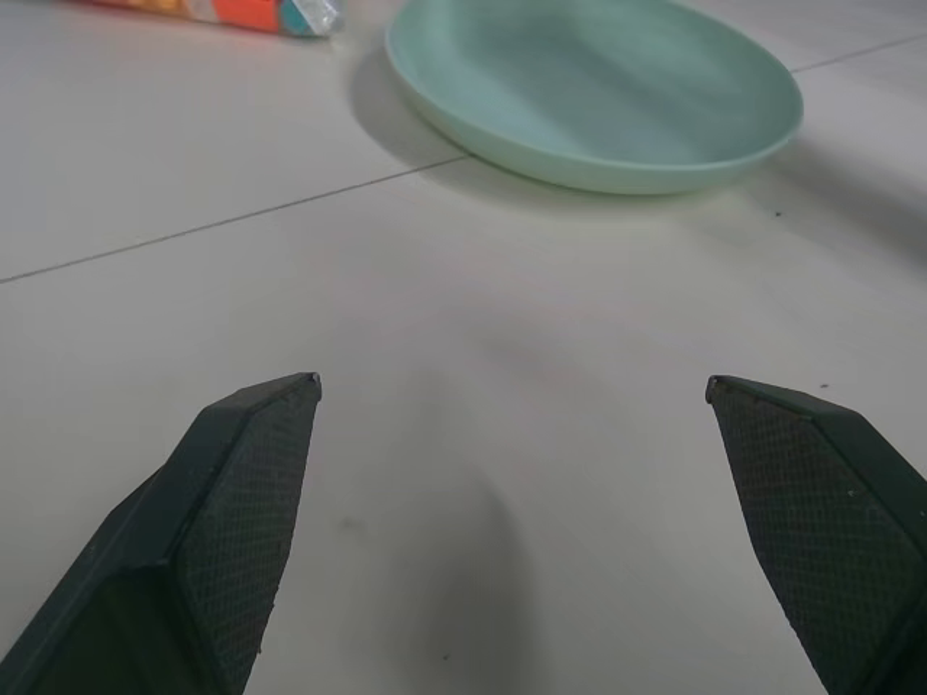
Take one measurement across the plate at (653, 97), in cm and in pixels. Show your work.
Actual span ≈ 17.8 cm
Opposite edges: (406, 97), (801, 97)
Apparent span = 801 - 406 = 395 px
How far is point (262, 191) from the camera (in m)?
0.217
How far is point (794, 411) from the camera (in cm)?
7.7
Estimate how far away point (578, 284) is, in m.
0.200
